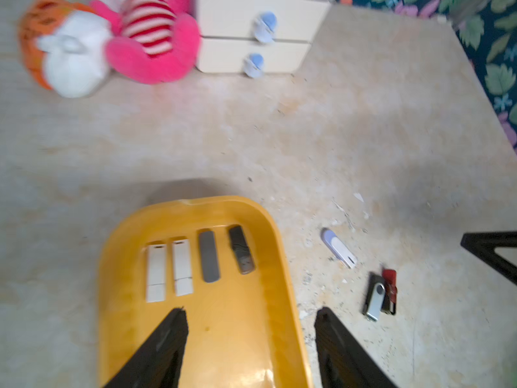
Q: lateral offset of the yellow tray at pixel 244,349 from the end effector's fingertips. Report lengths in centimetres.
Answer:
1.3 centimetres to the left
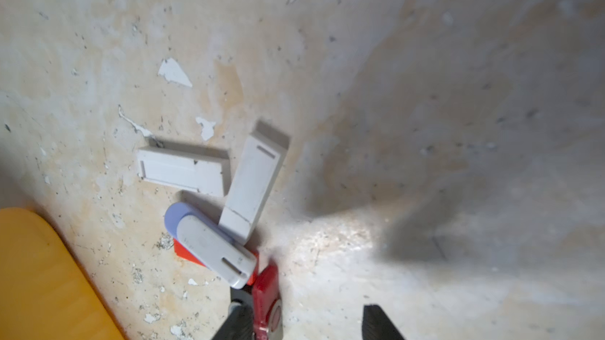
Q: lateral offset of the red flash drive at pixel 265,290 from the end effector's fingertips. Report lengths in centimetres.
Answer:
1.6 centimetres to the left
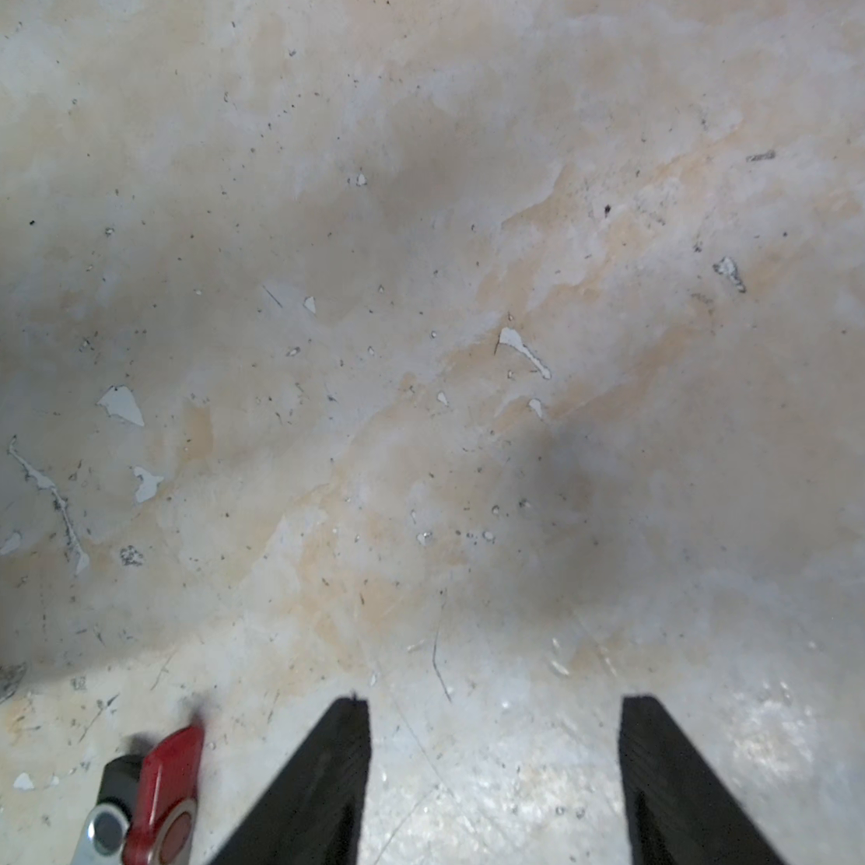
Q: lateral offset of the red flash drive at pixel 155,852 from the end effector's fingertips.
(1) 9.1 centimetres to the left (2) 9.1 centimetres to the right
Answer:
(1)
